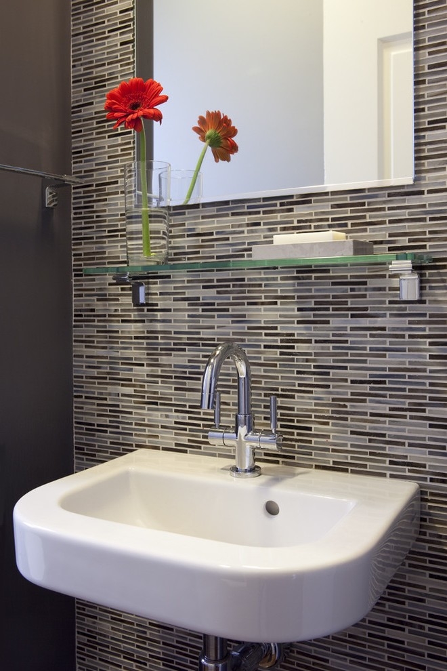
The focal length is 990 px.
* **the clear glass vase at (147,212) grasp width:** 0.07 m
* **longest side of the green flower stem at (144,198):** 0.23 m
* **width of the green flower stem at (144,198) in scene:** 0.01 m
